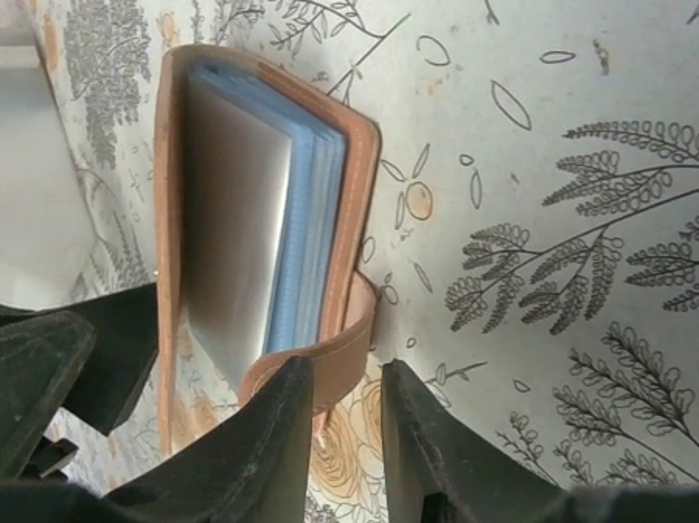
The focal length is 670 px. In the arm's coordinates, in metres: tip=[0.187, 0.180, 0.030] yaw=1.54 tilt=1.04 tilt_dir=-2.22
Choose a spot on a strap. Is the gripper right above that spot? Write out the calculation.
Strap: pixel (345, 349)
Spot straight below the gripper: (440, 345)
Error right in the image ≈ -0.014 m
Error up in the image ≈ -0.001 m
Image right, in the arm's axes = (cos(yaw), sin(yaw)) = (cos(1.54), sin(1.54)) = (0.031, 1.000)
Image up, in the arm's axes = (-sin(yaw), cos(yaw)) = (-1.000, 0.031)
Move = error right * image right + error up * image up = -0.014 * (0.031, 1.000) + (-0.001) * (-1.000, 0.031) = (0.001, -0.014) m
Target = tip + move = (0.187, 0.180) + (0.001, -0.014) = (0.188, 0.166) m
Length of the move = sqrt(0.001^2 + (-0.014)^2) = 0.014 m
Lined up (within 0.02 m)? 0.014 < 0.02, so yes
